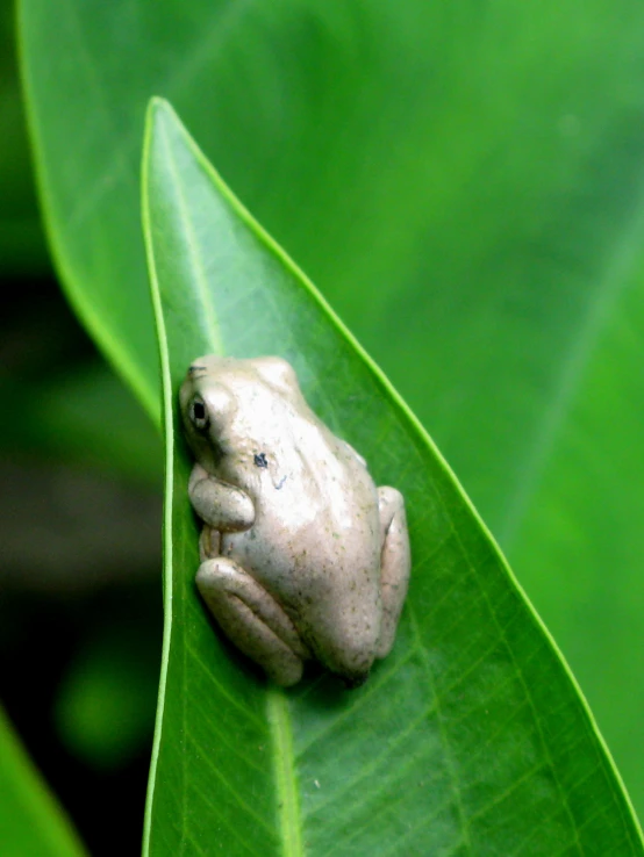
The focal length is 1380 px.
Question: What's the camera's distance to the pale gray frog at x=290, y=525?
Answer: around 11.2 cm

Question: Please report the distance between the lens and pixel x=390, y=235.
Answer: around 14.7 cm

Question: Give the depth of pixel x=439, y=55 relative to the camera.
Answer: around 14.7 cm

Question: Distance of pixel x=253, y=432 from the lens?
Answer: around 11.6 cm

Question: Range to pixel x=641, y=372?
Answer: around 14.1 cm

